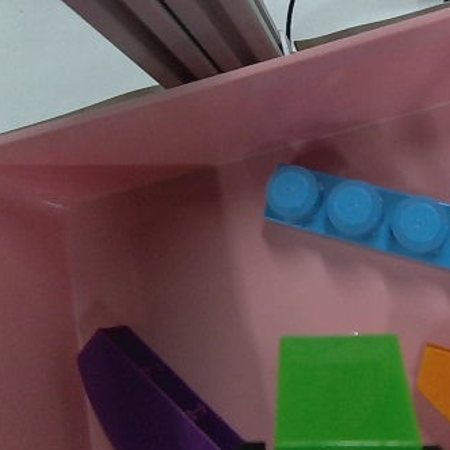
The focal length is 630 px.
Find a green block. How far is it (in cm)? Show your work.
Position in the image: (344, 401)
Opposite edges: (278, 400), (411, 400)
Apparent size = 411 − 278 = 133 px
True size ≈ 3.1 cm
Distance = focal length × true size ÷ apparent size = 630 × 3.1 ÷ 133 = 14.7 cm
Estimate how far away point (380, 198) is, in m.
0.306
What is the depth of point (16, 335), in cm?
30.9
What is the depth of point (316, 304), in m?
0.333
